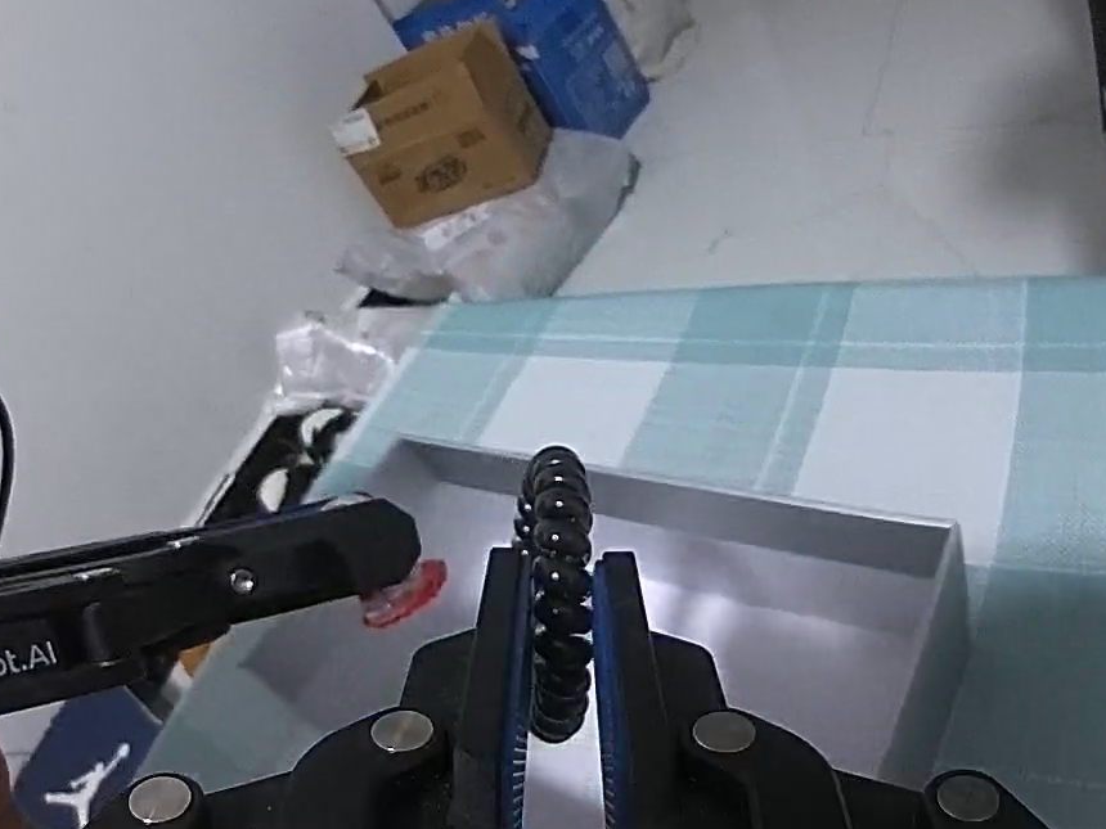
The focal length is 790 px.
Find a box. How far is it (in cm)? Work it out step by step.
Location: (440, 134)
Endpoints: (360, 176), (525, 88)
Size in pixels = sqrt((525 - 360)**2 + (176 - 88)**2) = 187 px
True size ~ 28.4 cm
Distance from the camera = focal length * true size / size in pixels = 790 * 28.4 / 187 = 120.0 cm
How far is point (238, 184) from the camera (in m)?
1.09
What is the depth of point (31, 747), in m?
0.79
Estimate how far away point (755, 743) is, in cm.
7.6
